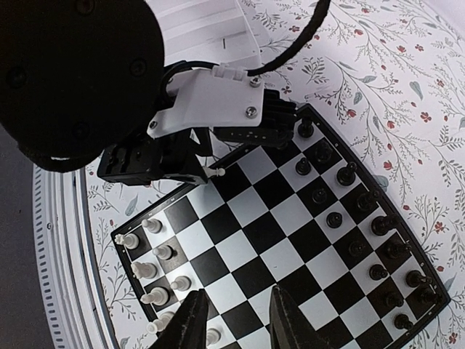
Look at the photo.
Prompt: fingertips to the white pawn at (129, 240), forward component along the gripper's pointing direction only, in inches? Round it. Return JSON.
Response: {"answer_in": 5}

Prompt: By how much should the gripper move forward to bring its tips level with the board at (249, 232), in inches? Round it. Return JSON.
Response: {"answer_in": 5}

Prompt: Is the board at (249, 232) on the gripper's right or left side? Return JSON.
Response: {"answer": "right"}

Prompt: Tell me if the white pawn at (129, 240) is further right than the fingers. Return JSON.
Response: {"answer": false}

